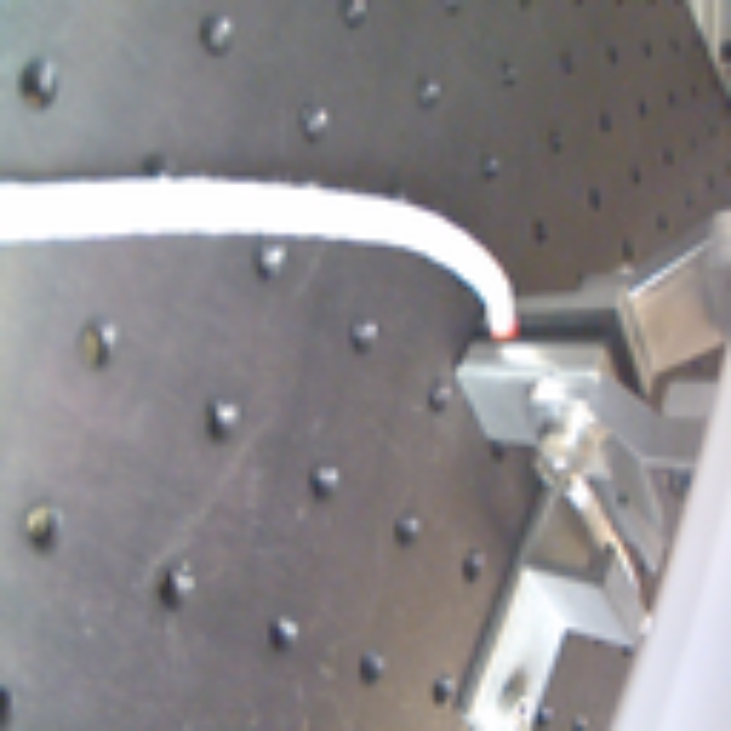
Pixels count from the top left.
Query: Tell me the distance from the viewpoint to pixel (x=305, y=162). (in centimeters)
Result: The depth is 11.7 cm.
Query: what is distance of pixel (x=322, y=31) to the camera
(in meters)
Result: I'd say 0.120 m.
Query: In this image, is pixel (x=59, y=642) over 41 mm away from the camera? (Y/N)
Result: Y
